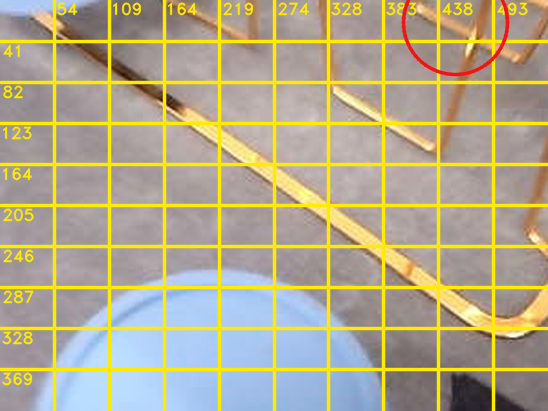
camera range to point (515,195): 0.273 m.
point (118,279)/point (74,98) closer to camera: Point (118,279).
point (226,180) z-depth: 0.279 m.
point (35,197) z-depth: 0.278 m.
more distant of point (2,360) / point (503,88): Point (503,88).
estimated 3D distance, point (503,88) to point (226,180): 0.102 m.
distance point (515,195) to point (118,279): 0.130 m.
